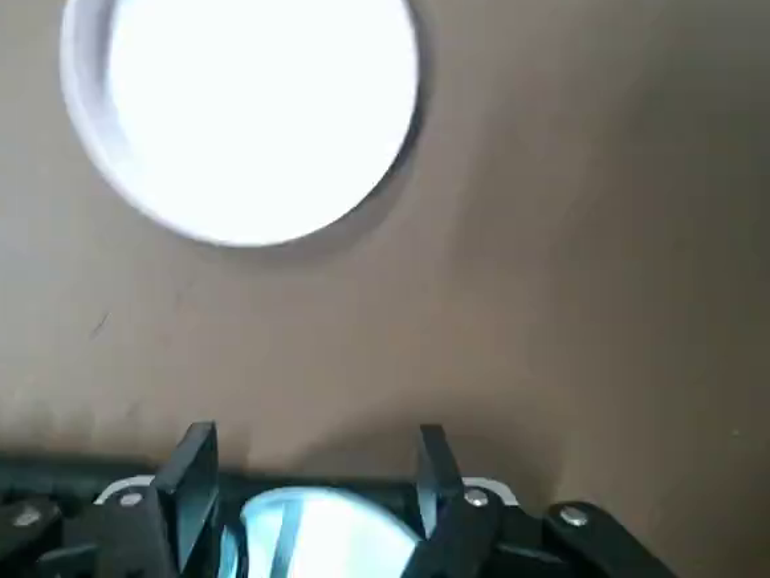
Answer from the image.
**How do I reposition the tool tip sideways and up or down so it's aimed at the white plate at <239, 82>? Report lengths in inches. Count right and up as positive.**
(-2.1, +5.5)

**Please estimate how far the white plate at <239, 82> lies ahead of the gripper tips along its pointing axis. Report lengths in inches.**
5.9

